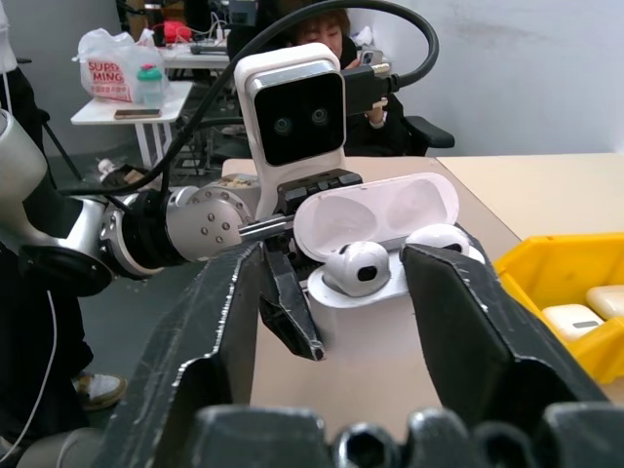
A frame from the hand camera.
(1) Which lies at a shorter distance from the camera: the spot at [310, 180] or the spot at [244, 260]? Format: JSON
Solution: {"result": "spot at [244, 260]"}
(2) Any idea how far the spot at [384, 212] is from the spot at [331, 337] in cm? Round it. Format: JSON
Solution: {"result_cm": 4}
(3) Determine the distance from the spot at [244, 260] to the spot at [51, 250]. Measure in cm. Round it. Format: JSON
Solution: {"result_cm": 25}
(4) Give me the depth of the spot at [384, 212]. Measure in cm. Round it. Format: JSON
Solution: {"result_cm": 13}
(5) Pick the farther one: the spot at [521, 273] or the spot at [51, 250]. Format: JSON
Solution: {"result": "spot at [521, 273]"}
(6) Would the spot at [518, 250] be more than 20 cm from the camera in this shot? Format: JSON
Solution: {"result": true}
